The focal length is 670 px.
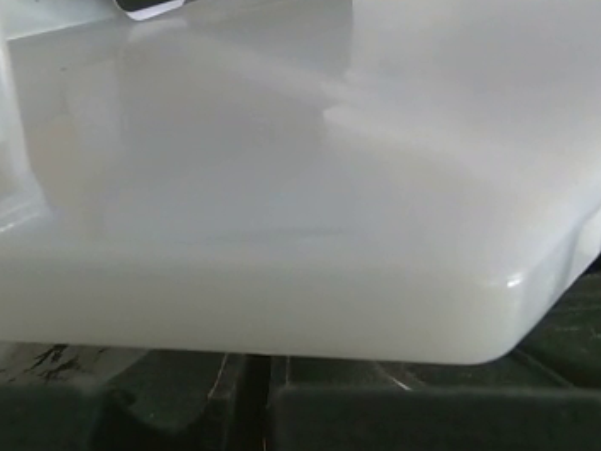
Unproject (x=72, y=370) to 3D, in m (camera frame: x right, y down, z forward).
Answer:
(-0.043, 0.027, 0.127)

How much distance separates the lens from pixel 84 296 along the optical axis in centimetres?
5.3

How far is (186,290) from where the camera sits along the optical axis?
0.052 m

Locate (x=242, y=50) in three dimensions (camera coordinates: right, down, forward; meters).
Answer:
(-0.008, -0.024, 0.092)

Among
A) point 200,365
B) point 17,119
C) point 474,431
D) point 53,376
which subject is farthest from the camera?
point 53,376

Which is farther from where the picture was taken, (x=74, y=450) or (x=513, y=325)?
(x=513, y=325)

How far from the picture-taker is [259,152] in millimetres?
65

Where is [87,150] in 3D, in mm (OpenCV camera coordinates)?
(-21, -7, 65)

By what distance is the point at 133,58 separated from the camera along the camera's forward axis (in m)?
0.088

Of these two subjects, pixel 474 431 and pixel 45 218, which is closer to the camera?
pixel 474 431

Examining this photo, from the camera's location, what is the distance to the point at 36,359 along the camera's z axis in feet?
0.392

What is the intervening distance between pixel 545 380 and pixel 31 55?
14.8 centimetres

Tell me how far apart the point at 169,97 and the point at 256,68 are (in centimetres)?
1.4

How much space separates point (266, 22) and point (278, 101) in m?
0.032

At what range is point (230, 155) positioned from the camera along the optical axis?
6.5cm

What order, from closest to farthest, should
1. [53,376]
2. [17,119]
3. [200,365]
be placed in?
[17,119], [200,365], [53,376]

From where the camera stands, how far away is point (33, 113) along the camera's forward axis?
0.238ft

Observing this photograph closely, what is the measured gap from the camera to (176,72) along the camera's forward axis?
8.4 cm

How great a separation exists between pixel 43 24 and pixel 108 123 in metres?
0.035

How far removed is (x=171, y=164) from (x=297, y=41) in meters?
0.041

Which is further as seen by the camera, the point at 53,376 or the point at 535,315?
the point at 53,376

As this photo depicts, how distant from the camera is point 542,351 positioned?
17.4 cm
